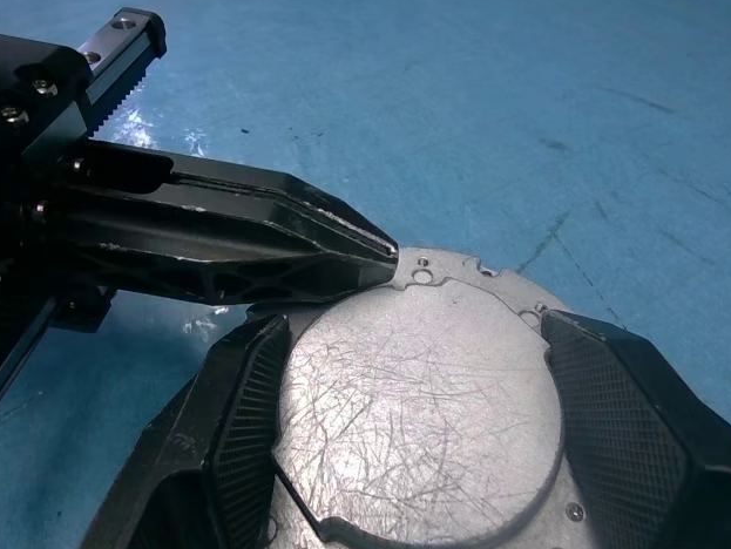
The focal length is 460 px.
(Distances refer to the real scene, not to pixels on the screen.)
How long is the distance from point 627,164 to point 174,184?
0.19 m

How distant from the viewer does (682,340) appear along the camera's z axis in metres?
0.15

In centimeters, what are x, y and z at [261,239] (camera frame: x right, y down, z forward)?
(-2.2, -0.7, 9.5)

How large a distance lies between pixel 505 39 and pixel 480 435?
0.872 feet

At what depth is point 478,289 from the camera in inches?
4.36

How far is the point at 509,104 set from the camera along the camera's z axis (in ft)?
0.76

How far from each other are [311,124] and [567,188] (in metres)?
0.12

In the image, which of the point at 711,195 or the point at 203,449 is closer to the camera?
the point at 203,449

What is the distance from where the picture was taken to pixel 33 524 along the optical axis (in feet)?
0.39

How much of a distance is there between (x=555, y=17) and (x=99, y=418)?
0.34 meters

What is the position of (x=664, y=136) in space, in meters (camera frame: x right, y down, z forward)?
(0.141, -0.065, 0.217)

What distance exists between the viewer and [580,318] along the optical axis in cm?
9.6

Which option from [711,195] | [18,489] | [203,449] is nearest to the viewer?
[203,449]

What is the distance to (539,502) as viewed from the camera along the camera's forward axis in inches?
3.12

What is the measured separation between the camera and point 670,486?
62mm

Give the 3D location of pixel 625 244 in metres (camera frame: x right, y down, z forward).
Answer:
(0.099, -0.011, 0.175)

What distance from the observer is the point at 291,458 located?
8.3cm

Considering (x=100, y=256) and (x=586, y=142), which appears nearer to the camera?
(x=100, y=256)

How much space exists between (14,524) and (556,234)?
193 mm

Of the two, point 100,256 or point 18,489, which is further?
point 18,489

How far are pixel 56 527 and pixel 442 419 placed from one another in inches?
4.18

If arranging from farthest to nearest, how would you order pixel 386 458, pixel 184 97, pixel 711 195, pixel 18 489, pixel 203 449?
1. pixel 184 97
2. pixel 711 195
3. pixel 18 489
4. pixel 386 458
5. pixel 203 449

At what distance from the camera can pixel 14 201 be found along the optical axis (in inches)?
3.35
